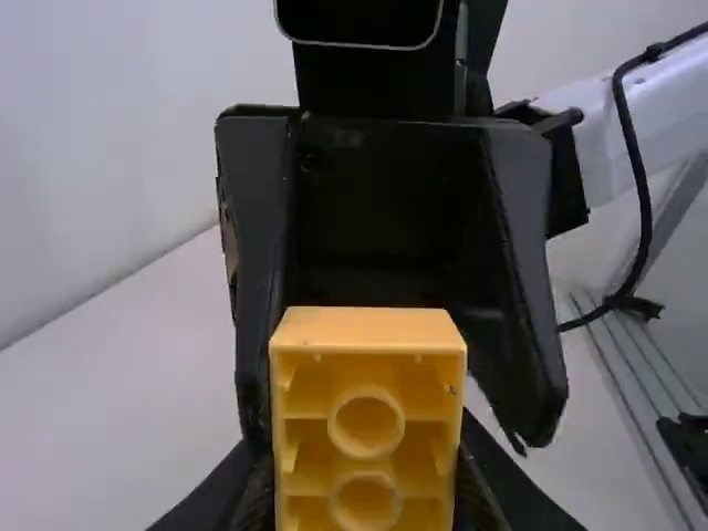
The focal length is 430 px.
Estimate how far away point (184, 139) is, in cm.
59.4
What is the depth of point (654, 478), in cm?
47.5
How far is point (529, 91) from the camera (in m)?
0.730
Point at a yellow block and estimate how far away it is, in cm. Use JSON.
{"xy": [367, 381], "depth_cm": 7.3}
